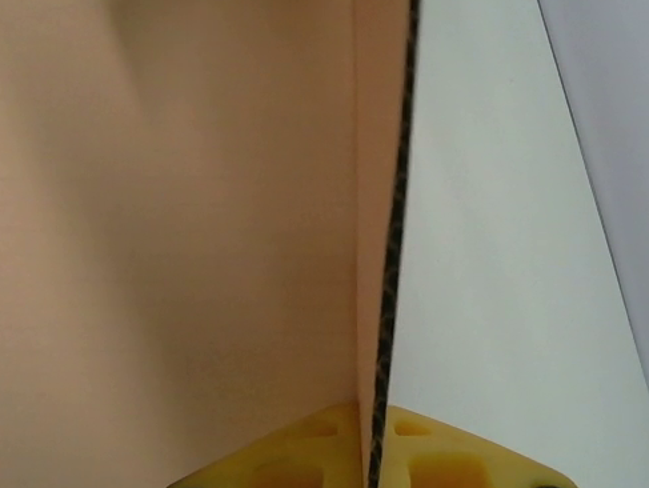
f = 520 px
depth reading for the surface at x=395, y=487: 6.5cm
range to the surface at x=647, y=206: 38.2cm
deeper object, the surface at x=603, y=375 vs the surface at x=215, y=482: The surface at x=603, y=375
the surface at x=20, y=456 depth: 14.3cm
